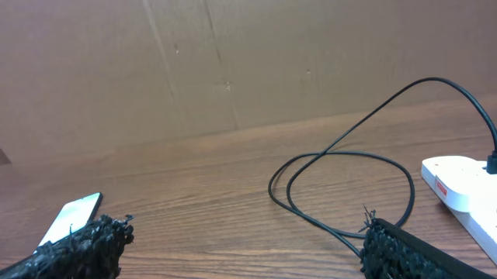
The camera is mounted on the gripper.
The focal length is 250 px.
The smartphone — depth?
18.0 inches
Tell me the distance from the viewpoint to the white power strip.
10.2 inches
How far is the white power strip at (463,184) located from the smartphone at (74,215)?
23.0 inches
